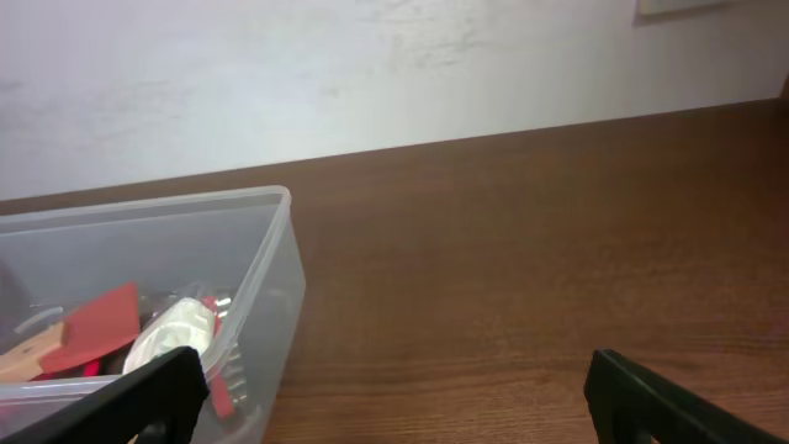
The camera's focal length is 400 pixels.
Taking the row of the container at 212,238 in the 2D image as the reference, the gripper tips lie below it.
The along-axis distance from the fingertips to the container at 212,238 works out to 24.4 cm.
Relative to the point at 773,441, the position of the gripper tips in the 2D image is higher.
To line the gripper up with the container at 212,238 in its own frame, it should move 16.1 cm to the left and 9.1 cm down.
